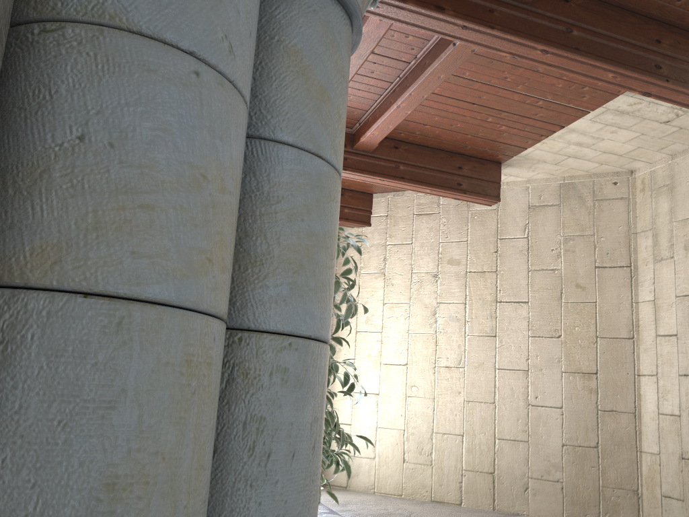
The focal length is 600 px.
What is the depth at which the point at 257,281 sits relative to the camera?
27.2 inches

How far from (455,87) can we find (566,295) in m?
2.48

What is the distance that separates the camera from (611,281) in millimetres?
5704

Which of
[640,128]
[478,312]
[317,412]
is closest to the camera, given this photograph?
[317,412]

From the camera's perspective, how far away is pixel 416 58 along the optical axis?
414 cm

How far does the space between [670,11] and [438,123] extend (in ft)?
6.44

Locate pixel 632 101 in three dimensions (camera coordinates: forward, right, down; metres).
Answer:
(4.54, 2.20, -1.41)

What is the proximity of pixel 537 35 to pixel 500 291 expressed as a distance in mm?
3259

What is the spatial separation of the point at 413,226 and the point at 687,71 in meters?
3.40

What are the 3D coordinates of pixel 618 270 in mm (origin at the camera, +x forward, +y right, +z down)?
(5700, 2615, -153)

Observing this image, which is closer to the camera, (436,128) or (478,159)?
(436,128)

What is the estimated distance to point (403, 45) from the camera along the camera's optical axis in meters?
4.01

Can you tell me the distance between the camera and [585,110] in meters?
4.72

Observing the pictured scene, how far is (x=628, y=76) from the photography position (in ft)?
11.5

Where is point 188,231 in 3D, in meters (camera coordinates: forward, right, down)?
(0.53, -0.14, -0.05)

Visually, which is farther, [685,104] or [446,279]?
[446,279]

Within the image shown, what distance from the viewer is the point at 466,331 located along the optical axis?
6.20 metres

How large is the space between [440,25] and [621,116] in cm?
239

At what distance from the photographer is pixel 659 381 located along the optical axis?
5.25 meters

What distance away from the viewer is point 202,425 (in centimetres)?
54

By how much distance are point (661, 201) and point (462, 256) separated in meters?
1.93

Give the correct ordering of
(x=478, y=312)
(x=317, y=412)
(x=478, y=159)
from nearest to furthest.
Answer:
(x=317, y=412)
(x=478, y=159)
(x=478, y=312)
